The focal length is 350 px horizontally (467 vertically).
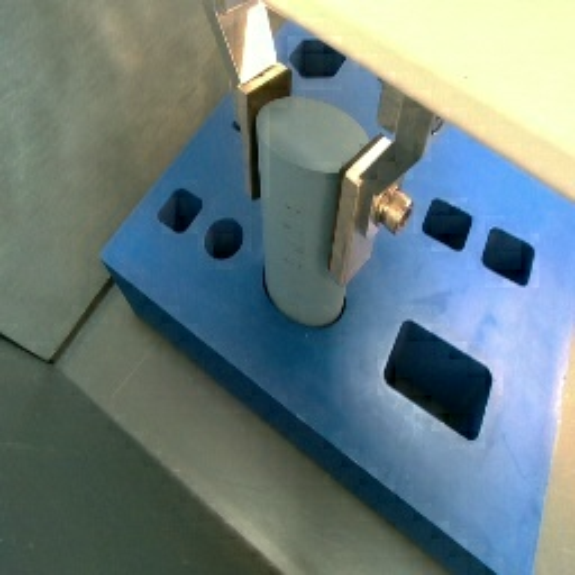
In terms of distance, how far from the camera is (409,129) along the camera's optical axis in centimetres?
9.4

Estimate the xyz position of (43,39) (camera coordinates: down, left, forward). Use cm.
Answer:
(-12.2, 15.4, 22.6)

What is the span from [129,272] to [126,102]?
0.391ft

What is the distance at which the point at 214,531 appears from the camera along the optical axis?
17.2 centimetres

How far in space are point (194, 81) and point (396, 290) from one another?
0.215 meters

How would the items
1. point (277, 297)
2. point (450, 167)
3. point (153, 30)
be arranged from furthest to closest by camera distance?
point (153, 30), point (450, 167), point (277, 297)

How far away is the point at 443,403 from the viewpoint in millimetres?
197

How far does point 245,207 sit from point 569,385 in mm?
204

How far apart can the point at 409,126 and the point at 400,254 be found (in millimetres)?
98

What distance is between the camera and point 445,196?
0.200 meters

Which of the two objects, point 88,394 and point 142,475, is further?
point 88,394

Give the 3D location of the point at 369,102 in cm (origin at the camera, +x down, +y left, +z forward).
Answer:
(-9.4, -5.9, 23.4)

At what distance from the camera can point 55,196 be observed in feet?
0.747

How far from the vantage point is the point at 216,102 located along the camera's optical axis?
0.991 ft

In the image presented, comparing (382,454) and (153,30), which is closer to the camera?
(382,454)

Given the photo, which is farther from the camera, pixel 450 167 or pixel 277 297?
pixel 450 167

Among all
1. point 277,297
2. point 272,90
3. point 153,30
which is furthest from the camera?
point 153,30

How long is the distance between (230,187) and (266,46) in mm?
98

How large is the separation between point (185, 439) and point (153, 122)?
7.04 inches

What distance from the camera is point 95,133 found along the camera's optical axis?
9.58 inches

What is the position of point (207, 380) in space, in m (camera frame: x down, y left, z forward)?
(0.042, 0.045, 0.216)

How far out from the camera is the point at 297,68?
0.265 m

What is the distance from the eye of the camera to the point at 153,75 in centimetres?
26.9
